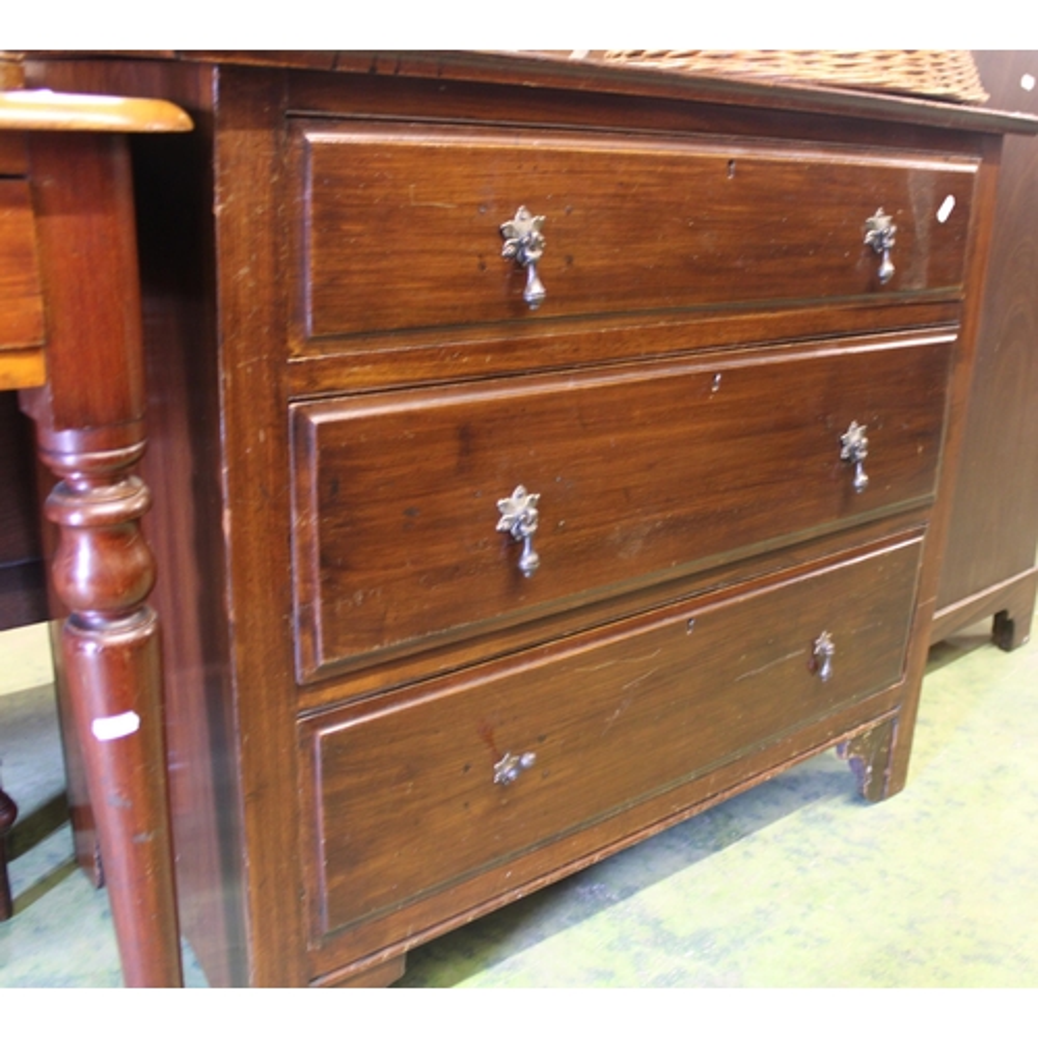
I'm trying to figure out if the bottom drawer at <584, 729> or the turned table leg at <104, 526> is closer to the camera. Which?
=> the turned table leg
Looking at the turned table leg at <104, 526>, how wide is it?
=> about 0.06 m
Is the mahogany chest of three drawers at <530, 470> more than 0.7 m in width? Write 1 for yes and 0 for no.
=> 1
